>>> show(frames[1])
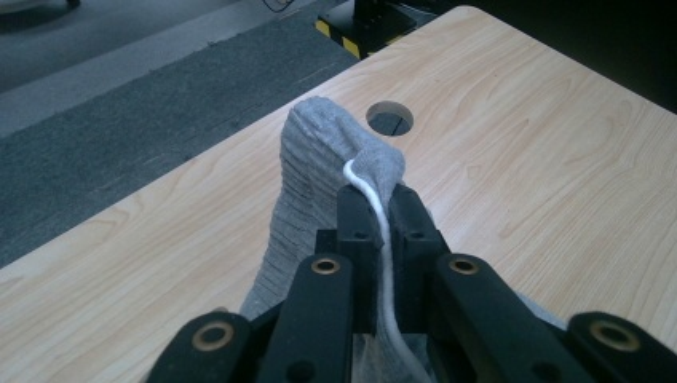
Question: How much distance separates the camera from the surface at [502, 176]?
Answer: about 33 centimeters

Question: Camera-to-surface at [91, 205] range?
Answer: about 95 centimeters

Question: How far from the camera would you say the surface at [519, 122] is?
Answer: about 37 centimeters

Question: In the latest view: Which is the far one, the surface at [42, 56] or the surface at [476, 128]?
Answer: the surface at [42, 56]

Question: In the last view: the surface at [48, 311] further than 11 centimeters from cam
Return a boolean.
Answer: true

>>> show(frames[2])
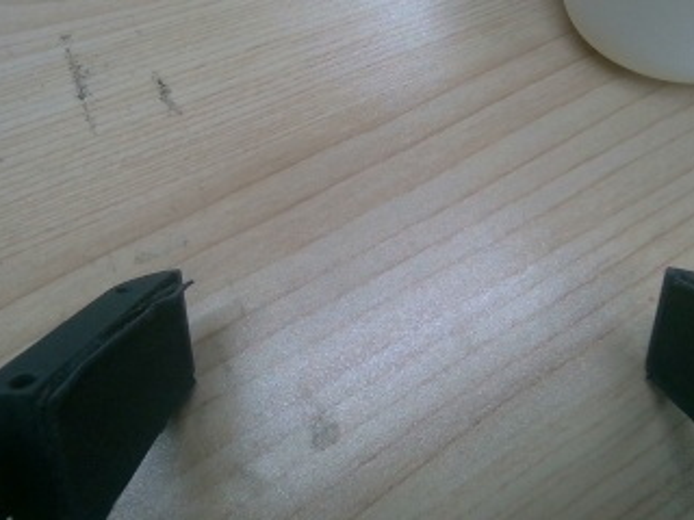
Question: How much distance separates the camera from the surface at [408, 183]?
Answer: about 12 centimeters

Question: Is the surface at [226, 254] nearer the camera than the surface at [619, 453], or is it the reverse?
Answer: the surface at [619, 453]

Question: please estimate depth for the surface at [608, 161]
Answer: about 12 centimeters

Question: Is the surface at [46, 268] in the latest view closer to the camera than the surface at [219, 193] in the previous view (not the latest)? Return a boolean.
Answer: true

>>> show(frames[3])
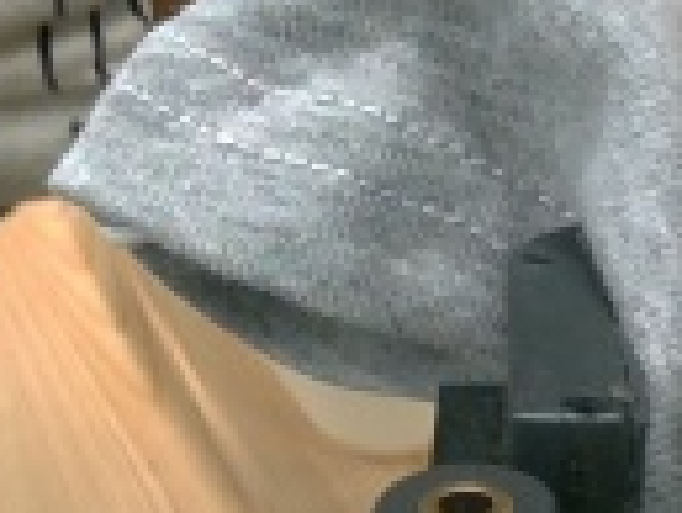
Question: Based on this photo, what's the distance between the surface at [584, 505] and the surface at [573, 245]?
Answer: about 4 centimeters

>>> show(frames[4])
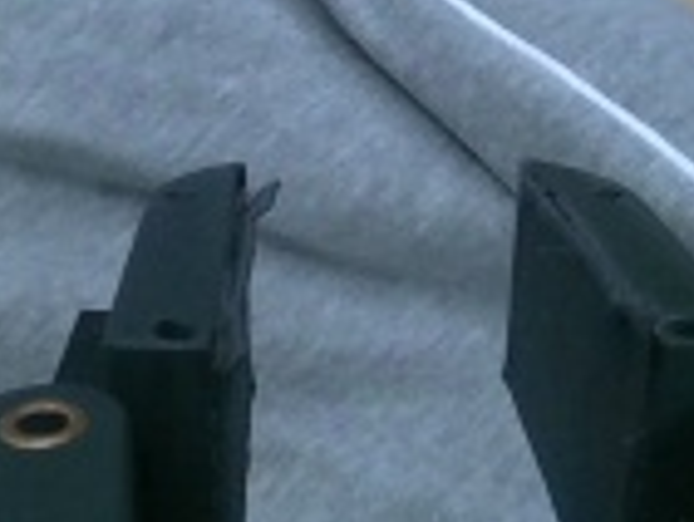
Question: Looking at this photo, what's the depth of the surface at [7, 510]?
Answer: about 6 centimeters

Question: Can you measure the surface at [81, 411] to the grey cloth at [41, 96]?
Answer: about 12 centimeters

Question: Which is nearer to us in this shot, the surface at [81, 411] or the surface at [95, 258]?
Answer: the surface at [81, 411]

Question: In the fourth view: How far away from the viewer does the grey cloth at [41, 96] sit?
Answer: about 18 centimeters

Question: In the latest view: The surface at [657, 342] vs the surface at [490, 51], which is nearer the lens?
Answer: the surface at [657, 342]

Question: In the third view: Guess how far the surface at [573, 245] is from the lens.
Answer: about 11 centimeters

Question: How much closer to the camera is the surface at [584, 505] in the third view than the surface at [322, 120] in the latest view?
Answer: 10 centimeters

